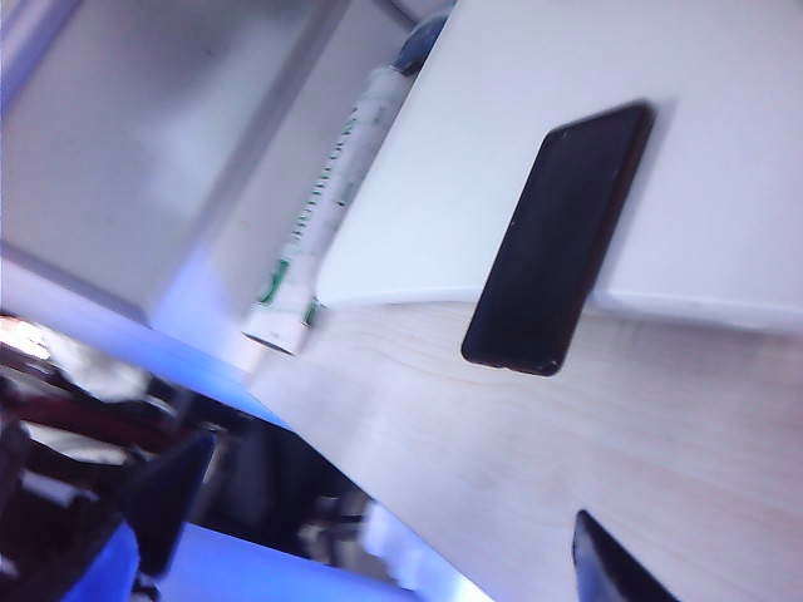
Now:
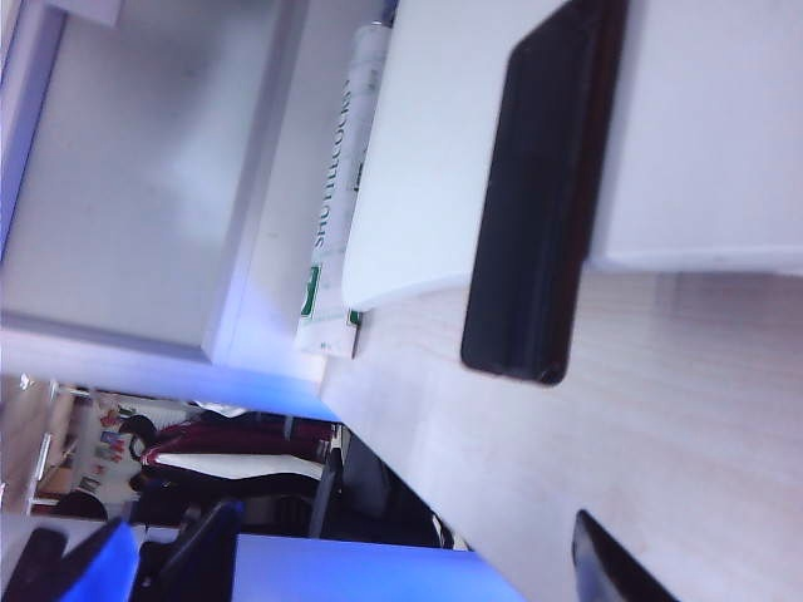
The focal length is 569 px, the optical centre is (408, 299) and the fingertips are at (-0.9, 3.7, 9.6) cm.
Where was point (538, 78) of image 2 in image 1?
[571, 158]
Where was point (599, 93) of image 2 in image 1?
[622, 180]
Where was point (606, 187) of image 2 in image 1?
[615, 245]
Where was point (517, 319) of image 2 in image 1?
[526, 324]
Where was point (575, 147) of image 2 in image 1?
[598, 212]
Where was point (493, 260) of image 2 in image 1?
[507, 280]
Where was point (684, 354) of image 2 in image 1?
[631, 383]
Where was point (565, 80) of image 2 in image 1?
[595, 166]
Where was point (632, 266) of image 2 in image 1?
[625, 303]
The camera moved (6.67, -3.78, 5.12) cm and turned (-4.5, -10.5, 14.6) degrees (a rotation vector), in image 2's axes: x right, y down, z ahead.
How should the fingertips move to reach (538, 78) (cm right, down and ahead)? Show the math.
In image 1: (571, 158)
Lens distortion: small
With the camera's turn undone = (571, 158) rotated by (4.5, 10.5, -14.6) degrees = (644, 44)
Disparity in x = 644 − 538 = 106 px
Pixels from centre = 644 − 408 = 236 px
Depth = (focal length × move right − pixels from centre × move ahead) / disparity = (569 × 6.67 − 236 × 5.12) / 106 = (3795.23 − 1208.32) / 106 = 2586.91 / 106 = 24.4 cm
Right of the camera = (x − centre x) × depth / focal length = (538 − 408) × 24.4 / 569 = 5.6 cm
Down from the camera = (y − centre y) × depth / focal length = (78 − 299) × 24.4 / 569 = -9.5 cm
Offset = (right, down, depth) − fingertips = (5.6, -9.5, 24.4) − (-0.9, 3.7, 9.6) = (6.5, -13.2, 14.8) cm
Between the fingers? no
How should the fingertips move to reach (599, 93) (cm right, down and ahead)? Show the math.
In image 1: (622, 180)
Lens distortion: small
With the camera's turn undone = (622, 180) rotated by (4.5, 10.5, -14.6) degrees = (709, 49)
Disparity in x = 709 − 599 = 110 px
Pixels from centre = 709 − 408 = 301 px
Depth = (focal length × move right − pixels from centre × move ahead) / disparity = (569 × 6.67 − 301 × 5.12) / 110 = (3795.23 − 1541.12) / 110 = 2254.11 / 110 = 20.5 cm
Right of the camera = (x − centre x) × depth / focal length = (599 − 408) × 20.5 / 569 = 6.9 cm
Down from the camera = (y − centre y) × depth / focal length = (93 − 299) × 20.5 / 569 = -7.4 cm
Offset = (right, down, depth) − fingertips = (6.9, -7.4, 20.5) − (-0.9, 3.7, 9.6) = (7.8, -11.1, 10.9) cm
Between the fingers? no
